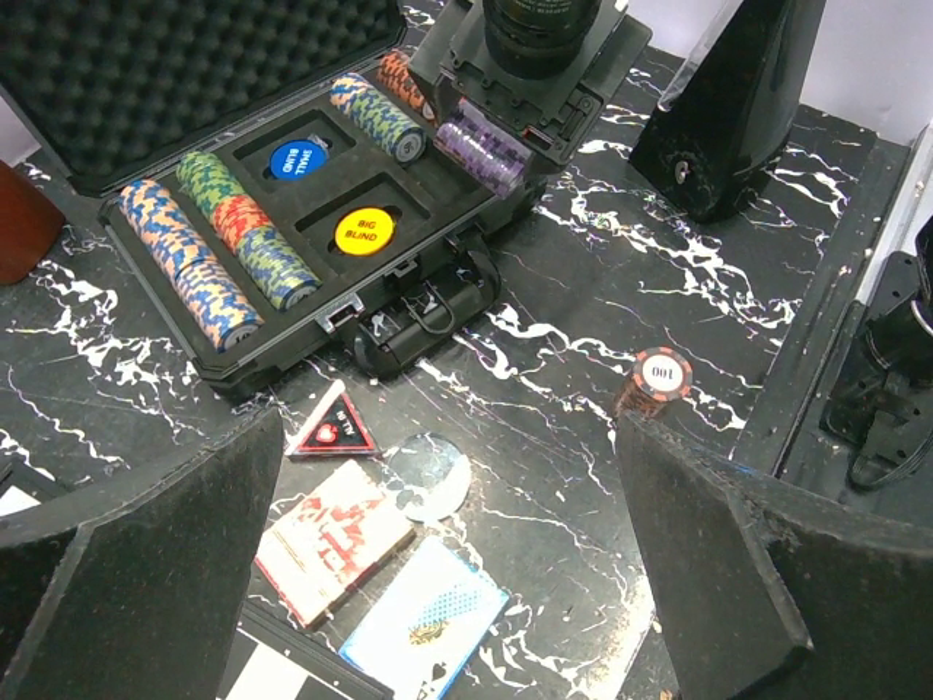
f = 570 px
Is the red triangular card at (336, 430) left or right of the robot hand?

left

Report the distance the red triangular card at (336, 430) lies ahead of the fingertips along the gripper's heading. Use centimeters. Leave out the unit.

14.7

